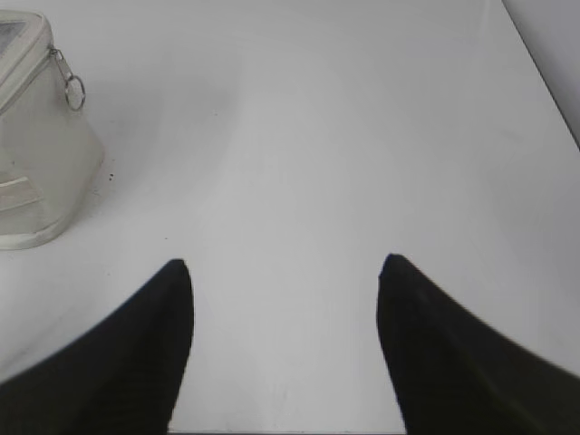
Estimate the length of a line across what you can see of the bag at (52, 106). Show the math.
Real size ≈ 16.2 cm
Edge pixels: (52, 33), (52, 239)
Apparent size = 239 − 33 = 206 px
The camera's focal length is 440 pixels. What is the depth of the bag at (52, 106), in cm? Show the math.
Distance = focal length × real size ÷ apparent size = 440 × 16.2 ÷ 206 = 34.6 cm
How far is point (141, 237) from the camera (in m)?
0.390
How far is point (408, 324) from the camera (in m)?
0.097
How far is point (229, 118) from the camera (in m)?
0.477
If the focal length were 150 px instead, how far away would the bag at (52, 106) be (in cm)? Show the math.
Distance = focal length × real size ÷ apparent size = 150 × 16.2 ÷ 206 = 11.8 cm
